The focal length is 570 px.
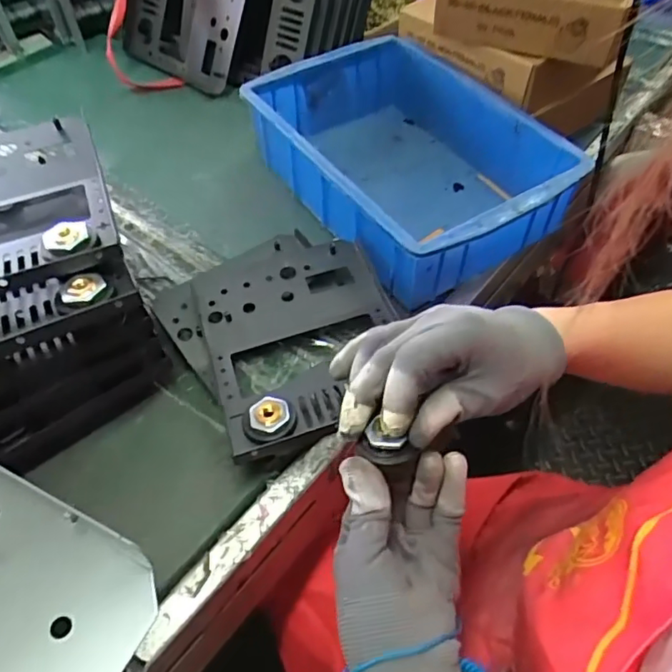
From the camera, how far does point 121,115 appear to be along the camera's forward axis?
697 millimetres

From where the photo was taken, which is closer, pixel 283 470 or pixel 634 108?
pixel 283 470

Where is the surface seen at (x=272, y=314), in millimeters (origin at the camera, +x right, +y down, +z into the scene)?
(-52, -17, 477)

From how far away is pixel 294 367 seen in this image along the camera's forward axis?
470 millimetres

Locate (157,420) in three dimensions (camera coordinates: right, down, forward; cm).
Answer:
(-13.8, 6.5, 44.4)

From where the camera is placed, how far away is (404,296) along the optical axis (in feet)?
1.621

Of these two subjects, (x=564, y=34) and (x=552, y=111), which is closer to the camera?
(x=564, y=34)

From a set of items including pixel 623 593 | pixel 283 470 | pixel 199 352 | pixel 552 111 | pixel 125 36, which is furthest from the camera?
pixel 125 36

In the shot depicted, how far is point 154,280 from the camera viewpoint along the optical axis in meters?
0.529

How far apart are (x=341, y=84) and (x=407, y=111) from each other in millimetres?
87

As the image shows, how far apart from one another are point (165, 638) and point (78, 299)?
8.63 inches

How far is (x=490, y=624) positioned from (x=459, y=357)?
0.699ft

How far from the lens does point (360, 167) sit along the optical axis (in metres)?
0.621

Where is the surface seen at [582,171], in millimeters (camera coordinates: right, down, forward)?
(208, -138, 484)

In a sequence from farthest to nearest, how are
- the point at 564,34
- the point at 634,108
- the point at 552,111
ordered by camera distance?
the point at 634,108 → the point at 552,111 → the point at 564,34

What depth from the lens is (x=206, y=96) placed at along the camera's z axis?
70.3cm

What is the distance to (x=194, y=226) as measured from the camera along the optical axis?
567 mm

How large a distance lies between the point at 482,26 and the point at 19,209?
44.6cm

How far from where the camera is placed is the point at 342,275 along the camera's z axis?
0.502m

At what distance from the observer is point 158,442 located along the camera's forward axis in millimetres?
436

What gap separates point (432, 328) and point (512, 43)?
14.78 inches

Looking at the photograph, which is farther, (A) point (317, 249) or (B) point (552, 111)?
(B) point (552, 111)

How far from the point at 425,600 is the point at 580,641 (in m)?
0.078
